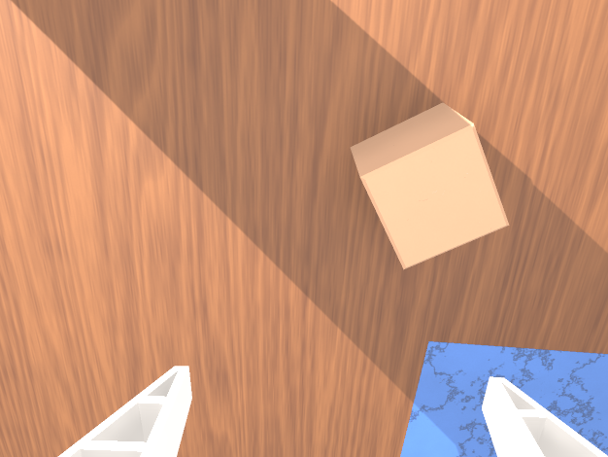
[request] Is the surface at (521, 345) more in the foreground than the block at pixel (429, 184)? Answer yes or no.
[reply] no
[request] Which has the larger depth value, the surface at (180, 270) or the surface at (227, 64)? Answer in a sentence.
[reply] My answer is the surface at (180, 270).
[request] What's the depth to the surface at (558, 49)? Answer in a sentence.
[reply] The surface at (558, 49) sits about 23.1 cm away.
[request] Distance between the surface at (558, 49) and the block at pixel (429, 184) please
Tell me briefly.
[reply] approx 9.9 cm
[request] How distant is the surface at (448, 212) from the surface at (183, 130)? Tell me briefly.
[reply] Just about 13.7 cm.
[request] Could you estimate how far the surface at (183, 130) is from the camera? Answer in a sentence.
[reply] I'd say 24.7 cm.
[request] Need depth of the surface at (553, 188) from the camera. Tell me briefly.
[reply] 26.1 cm or so.
